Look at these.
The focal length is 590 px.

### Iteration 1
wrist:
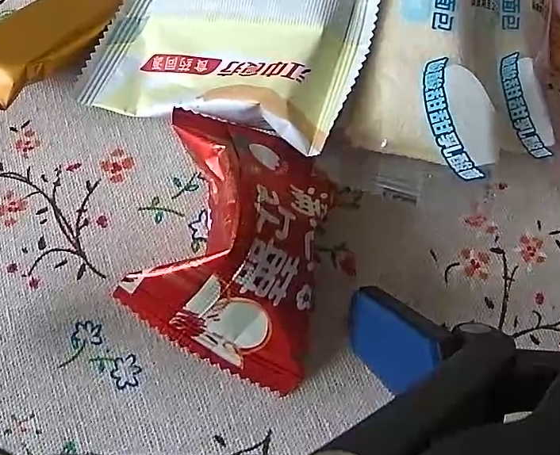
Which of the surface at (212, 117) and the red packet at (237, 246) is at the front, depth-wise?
The red packet at (237, 246)
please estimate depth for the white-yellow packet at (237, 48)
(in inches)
6.5 in

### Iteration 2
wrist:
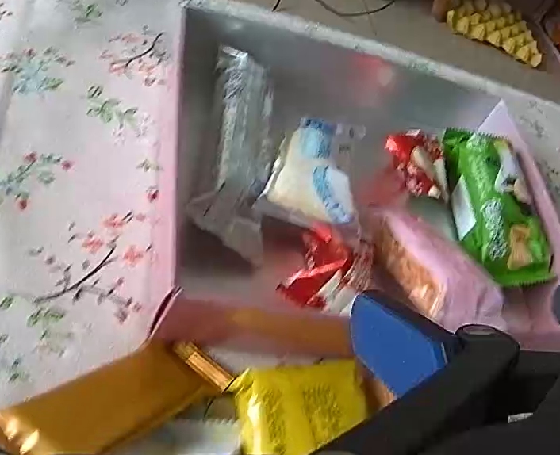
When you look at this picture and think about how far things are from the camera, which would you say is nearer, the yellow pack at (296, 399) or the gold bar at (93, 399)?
The gold bar
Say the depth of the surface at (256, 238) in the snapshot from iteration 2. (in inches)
11.1 in
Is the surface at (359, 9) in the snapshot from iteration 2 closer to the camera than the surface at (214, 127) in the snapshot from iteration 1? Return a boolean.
False

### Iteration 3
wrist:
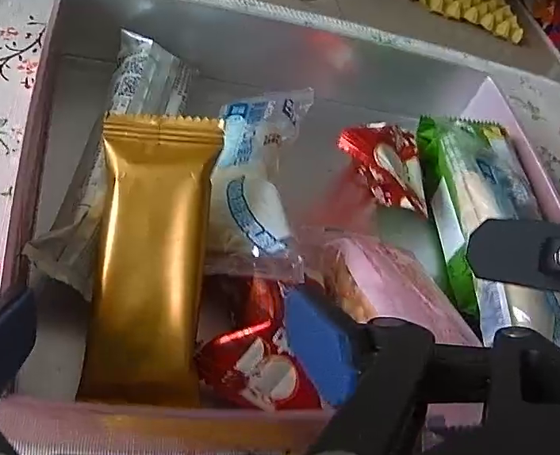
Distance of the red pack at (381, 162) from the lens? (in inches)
9.9 in
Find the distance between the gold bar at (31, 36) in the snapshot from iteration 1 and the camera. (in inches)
6.8 in
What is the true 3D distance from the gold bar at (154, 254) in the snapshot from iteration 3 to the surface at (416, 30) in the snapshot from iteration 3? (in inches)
41.4 in

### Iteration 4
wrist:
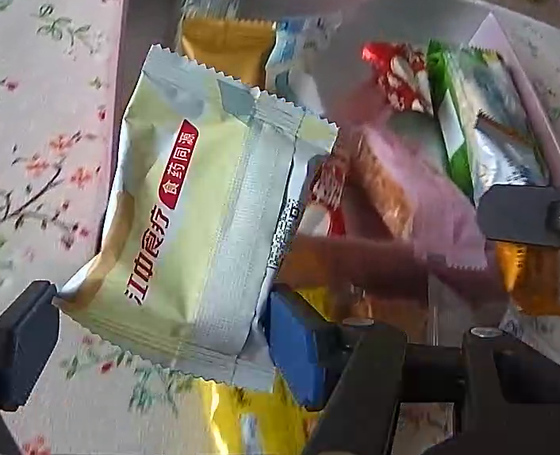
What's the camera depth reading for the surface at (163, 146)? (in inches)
6.0 in
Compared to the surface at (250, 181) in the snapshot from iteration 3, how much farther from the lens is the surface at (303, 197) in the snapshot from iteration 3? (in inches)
2.5 in
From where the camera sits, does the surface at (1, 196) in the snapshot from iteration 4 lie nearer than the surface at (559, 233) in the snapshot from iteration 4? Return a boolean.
False
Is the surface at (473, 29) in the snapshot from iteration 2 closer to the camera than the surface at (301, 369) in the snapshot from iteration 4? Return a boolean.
False
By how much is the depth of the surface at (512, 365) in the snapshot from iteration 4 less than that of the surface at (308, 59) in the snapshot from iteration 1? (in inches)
2.5 in
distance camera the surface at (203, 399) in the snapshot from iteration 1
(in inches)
5.8 in
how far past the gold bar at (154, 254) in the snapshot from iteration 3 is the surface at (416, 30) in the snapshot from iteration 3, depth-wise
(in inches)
36.4 in
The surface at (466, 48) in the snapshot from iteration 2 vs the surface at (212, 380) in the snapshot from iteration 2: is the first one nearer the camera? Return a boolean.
False
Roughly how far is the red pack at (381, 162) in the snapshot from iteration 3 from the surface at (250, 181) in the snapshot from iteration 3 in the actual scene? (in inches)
2.7 in
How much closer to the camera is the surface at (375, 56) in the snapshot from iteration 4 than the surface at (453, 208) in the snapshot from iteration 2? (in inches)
2.8 in
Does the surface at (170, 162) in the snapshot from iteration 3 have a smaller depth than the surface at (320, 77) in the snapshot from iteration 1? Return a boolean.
False
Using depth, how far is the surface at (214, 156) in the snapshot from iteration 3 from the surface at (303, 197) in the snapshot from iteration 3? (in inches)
3.5 in
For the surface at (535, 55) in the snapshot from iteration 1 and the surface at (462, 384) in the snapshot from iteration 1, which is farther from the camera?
The surface at (535, 55) in the snapshot from iteration 1
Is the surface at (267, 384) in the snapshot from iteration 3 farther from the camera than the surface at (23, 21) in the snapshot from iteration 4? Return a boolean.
False
